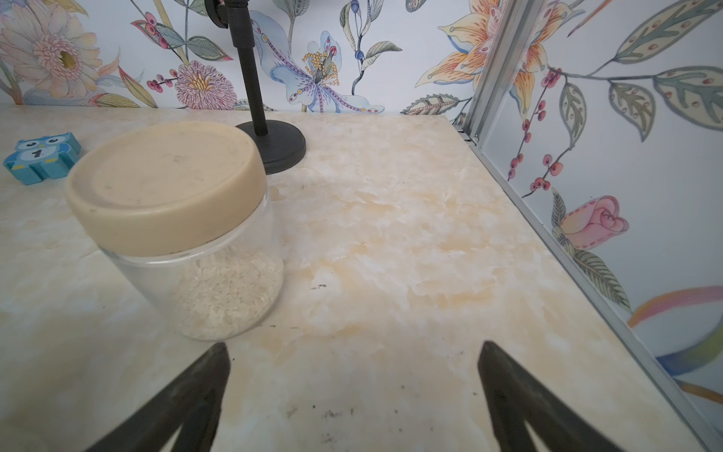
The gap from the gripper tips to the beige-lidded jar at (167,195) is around 99mm.
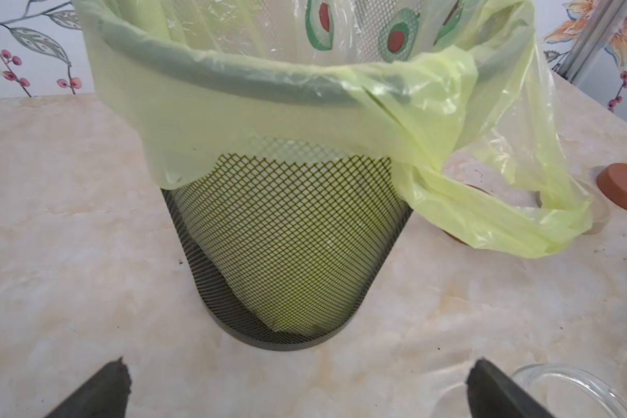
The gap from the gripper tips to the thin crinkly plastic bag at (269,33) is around 261mm.
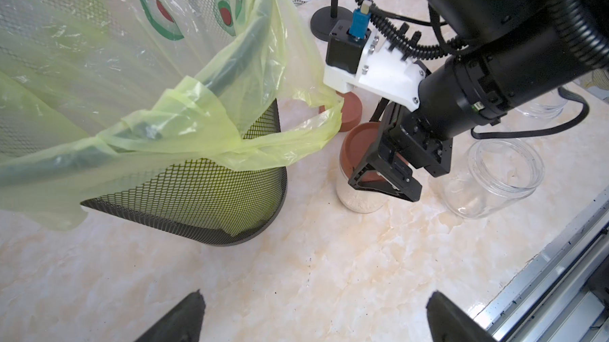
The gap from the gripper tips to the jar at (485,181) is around 285mm.
